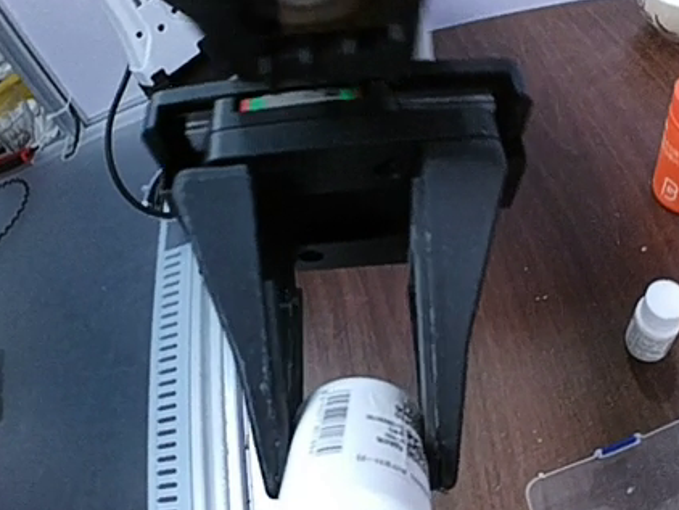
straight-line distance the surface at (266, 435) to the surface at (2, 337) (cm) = 53.6
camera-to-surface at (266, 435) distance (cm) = 11.6
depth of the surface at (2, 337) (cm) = 51.6
